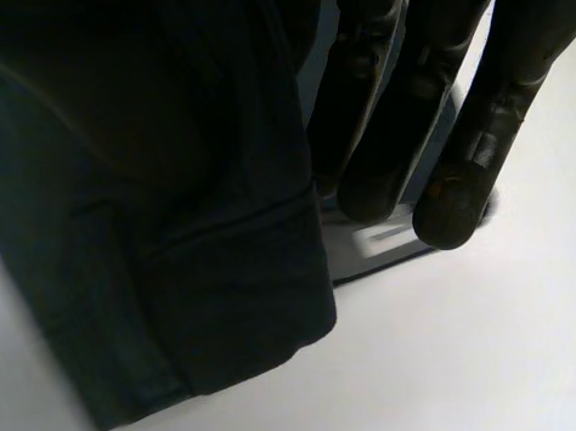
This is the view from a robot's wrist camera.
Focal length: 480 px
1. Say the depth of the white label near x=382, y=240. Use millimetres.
The z-distance from the camera to the white label near x=382, y=240 is 289 millimetres.
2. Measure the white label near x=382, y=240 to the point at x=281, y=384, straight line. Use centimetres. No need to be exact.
A string stretched from the white label near x=382, y=240 to the point at x=281, y=384 would measure 11 centimetres.
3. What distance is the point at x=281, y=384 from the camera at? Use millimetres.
The point at x=281, y=384 is at a depth of 224 millimetres.
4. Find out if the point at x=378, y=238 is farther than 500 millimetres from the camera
no
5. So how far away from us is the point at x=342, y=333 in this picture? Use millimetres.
Seen from the camera, the point at x=342, y=333 lies at a depth of 251 millimetres.
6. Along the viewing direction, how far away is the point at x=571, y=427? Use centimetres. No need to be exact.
In this image, the depth of the point at x=571, y=427 is roughly 31 centimetres.
